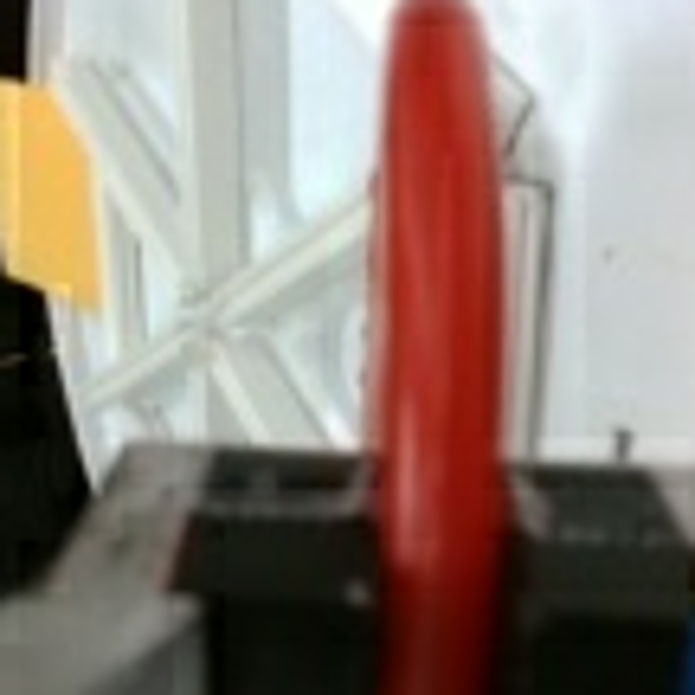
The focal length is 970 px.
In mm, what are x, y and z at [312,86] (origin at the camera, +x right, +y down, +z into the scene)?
(-7, -50, 191)

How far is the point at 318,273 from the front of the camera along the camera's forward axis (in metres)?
0.176

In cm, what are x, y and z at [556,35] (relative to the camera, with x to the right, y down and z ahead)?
(2.9, -4.3, 13.6)

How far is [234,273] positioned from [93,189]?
9.4 cm

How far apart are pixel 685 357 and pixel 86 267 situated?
0.210 metres

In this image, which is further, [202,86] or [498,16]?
[202,86]

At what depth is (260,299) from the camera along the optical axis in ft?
0.615

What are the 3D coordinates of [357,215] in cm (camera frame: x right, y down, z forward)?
(0.2, -2.1, 15.3)

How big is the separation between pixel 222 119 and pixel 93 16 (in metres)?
0.093

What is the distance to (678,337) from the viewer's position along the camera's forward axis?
0.420 ft

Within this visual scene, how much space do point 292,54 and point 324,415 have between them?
0.233ft

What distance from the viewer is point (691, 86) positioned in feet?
0.395

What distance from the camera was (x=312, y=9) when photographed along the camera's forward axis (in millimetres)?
187

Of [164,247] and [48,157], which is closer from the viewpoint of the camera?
[164,247]

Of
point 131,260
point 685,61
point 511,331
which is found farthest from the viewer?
point 131,260

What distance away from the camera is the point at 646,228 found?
0.130 metres

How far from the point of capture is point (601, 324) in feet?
0.455

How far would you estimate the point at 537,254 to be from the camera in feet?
0.472

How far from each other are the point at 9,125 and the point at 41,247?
0.037 m

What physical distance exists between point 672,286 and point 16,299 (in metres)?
0.525

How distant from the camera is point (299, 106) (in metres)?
0.195

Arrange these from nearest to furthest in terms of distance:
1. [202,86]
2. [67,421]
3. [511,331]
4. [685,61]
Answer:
[685,61] < [511,331] < [202,86] < [67,421]

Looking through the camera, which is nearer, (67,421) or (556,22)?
(556,22)
